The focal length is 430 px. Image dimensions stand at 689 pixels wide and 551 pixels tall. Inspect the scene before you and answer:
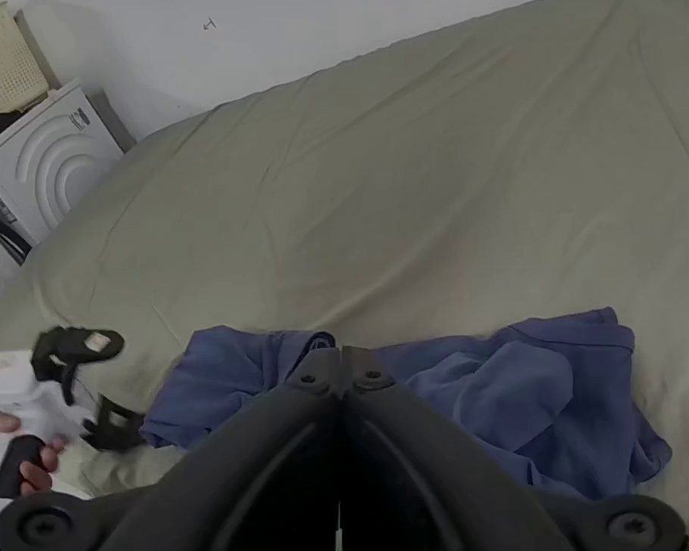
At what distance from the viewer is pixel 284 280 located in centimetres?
51.7

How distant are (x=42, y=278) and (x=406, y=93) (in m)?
0.935

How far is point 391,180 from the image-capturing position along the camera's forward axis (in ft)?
1.850

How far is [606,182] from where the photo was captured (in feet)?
1.292

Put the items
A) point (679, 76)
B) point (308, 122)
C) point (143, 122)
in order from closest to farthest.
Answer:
point (679, 76), point (308, 122), point (143, 122)

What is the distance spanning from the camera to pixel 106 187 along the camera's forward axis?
3.848ft

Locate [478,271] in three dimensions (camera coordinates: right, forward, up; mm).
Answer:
(129, 403, 0)

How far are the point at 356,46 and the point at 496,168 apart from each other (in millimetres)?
895

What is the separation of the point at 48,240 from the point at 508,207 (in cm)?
120.5

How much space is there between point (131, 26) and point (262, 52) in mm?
539

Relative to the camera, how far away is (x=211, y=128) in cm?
115.0

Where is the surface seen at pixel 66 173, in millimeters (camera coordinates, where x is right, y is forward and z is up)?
(-986, 1277, 310)

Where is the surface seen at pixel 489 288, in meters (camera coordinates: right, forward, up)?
(0.133, 0.386, -0.016)

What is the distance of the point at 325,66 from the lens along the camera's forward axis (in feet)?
4.039

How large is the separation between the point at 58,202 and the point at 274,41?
3.041 ft

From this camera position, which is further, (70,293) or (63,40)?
(63,40)

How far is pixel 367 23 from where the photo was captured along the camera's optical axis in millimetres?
1100

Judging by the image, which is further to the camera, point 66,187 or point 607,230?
point 66,187

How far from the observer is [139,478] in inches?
15.74

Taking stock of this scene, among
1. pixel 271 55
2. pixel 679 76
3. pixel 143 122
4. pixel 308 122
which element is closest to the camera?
pixel 679 76

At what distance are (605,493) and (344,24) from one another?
1270 millimetres

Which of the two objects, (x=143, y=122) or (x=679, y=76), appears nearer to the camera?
(x=679, y=76)

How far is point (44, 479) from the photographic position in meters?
0.310
